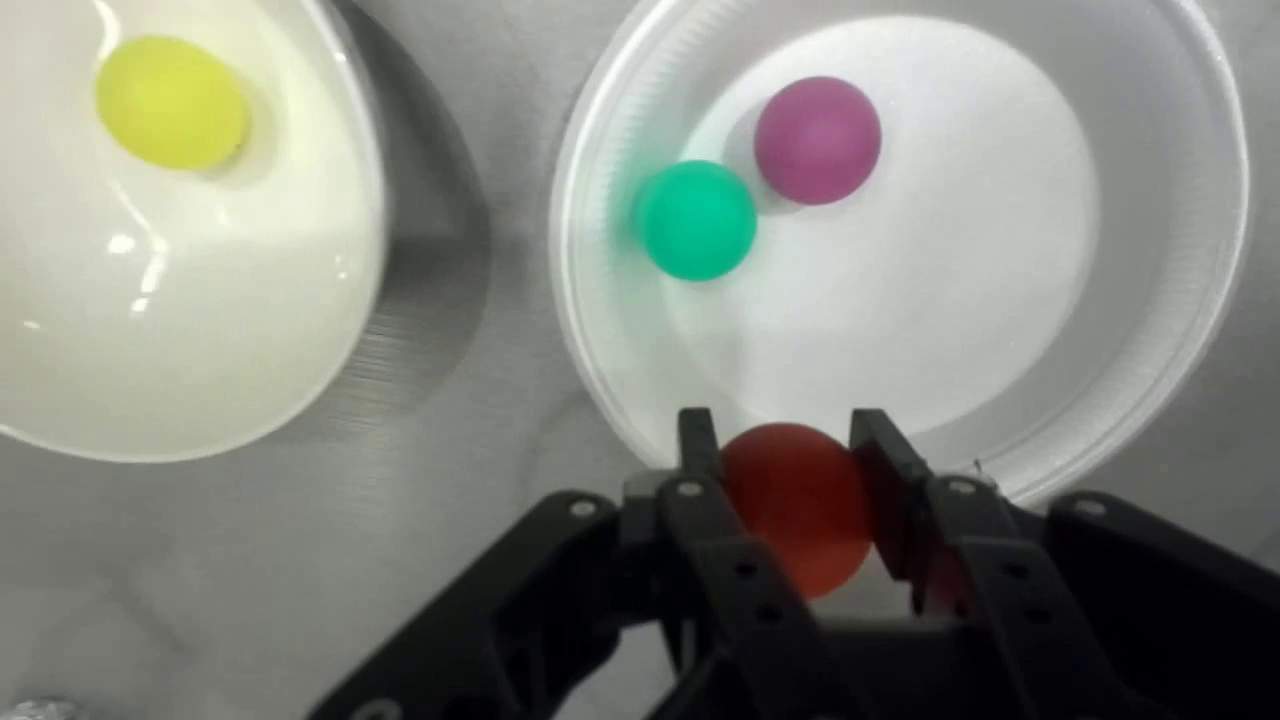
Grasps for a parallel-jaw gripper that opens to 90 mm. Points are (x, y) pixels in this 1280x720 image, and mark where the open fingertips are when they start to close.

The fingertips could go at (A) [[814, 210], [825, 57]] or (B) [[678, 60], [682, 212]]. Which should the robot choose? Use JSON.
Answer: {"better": "A", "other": "misses"}

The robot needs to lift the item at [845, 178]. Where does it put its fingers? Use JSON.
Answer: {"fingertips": [[799, 212], [816, 56]]}

